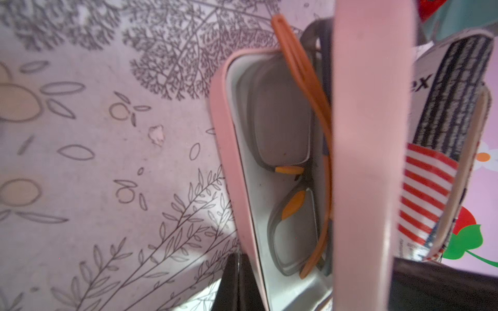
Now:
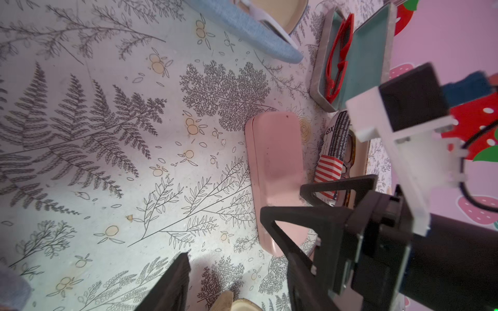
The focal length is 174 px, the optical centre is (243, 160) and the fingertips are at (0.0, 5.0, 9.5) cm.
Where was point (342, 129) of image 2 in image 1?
[461, 83]
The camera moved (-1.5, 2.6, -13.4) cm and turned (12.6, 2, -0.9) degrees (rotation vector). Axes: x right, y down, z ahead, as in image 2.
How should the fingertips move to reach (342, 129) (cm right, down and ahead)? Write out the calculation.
Same point in image 1: (461, 83)
Lens distortion: small
With the camera's turn undone = (461, 83) rotated by (-12.6, -2, 0.9) degrees = (434, 130)
Disparity in x = 434 − 342 = 92 px
Pixels from centre = 434 − 243 = 191 px
Depth = (focal length × move right − pixels from centre × move ahead) / disparity = (174 × (-1.5) − 191 × (-13.4)) / 92 = (-261 − (-2559.4)) / 92 = 2298.4 / 92 = 25.0 cm
Right of the camera ≈ 14.2 cm
Down from the camera ≈ -4.1 cm
From the fingertips = (right, down, depth) − fingertips = (14.2, -4.1, 25.0) − (0.0, 5.0, 9.5) = (14.2, -9.1, 15.5) cm
Between the fingers? no
